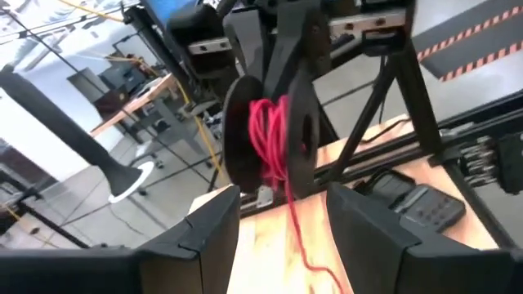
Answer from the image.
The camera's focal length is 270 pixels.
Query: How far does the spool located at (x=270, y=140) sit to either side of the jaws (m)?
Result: 0.007 m left.
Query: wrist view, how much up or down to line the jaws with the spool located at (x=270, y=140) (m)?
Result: 0.016 m up.
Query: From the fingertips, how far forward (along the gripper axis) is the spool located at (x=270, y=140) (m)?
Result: 0.025 m.
